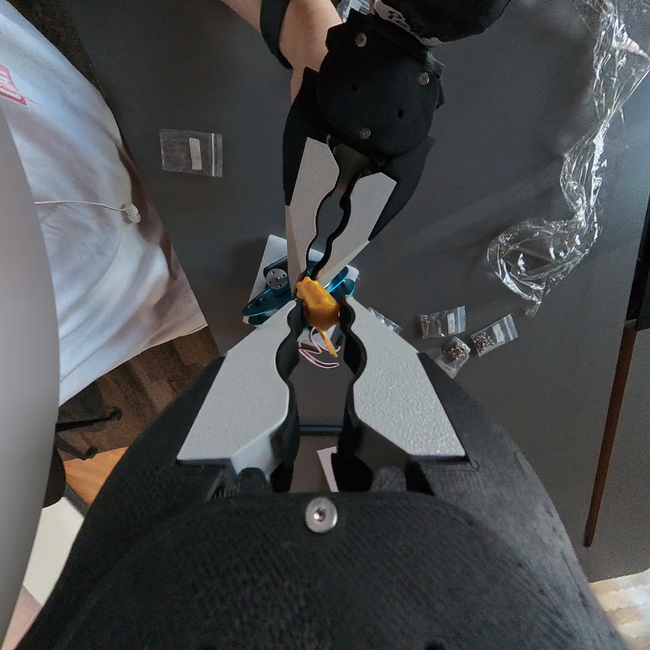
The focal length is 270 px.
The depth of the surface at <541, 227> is 13.1 inches.
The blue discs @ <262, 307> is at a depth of 10.2 inches.
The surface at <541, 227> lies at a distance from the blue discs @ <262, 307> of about 13.6 inches.
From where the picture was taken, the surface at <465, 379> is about 16.6 inches away.
